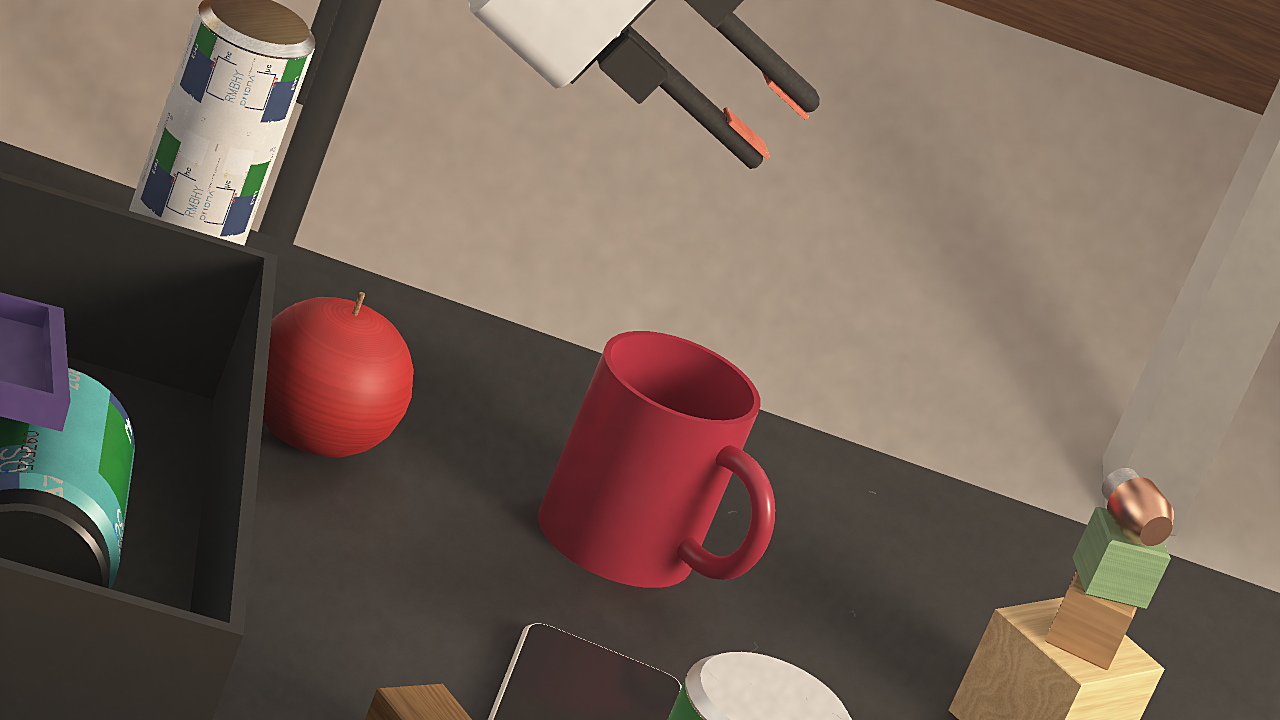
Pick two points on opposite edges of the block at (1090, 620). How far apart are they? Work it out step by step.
Real size ≈ 2.9 cm
Endpoints: (1060, 606), (1123, 635)
Size in pixels = √((1123 − 1060)² + (635 − 606)²) = 69 px
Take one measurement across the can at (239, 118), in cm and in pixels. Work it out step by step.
Real size ≈ 5.3 cm
Endpoints: (168, 94), (283, 134)
Size in pixels = √((283 − 168)² + (134 − 94)²) = 122 px
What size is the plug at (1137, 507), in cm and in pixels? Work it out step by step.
Real size ≈ 3.7 cm
Endpoints: (1111, 473), (1163, 540)
Size in pixels = √((1163 − 1111)² + (540 − 473)²) = 85 px
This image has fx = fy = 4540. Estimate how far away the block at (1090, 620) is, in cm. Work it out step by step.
Distance from the camera = focal length × real size ÷ size in pixels = 4540 × 2.9 ÷ 69 = 190.8 cm
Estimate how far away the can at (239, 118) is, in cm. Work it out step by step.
Distance from the camera = focal length × real size ÷ size in pixels = 4540 × 5.3 ÷ 122 = 197.2 cm
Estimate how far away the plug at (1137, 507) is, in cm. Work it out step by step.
Distance from the camera = focal length × real size ÷ size in pixels = 4540 × 3.7 ÷ 85 = 197.6 cm
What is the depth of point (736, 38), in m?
2.066
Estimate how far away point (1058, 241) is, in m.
4.064
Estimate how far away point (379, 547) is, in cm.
188.7
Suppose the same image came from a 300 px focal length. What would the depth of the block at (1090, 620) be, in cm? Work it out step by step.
Distance from the camera = focal length × real size ÷ size in pixels = 300 × 2.9 ÷ 69 = 12.6 cm
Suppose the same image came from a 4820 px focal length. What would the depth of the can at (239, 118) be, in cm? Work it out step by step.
Distance from the camera = focal length × real size ÷ size in pixels = 4820 × 5.3 ÷ 122 = 209.4 cm
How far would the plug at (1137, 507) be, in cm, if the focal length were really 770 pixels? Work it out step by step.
Distance from the camera = focal length × real size ÷ size in pixels = 770 × 3.7 ÷ 85 = 33.5 cm
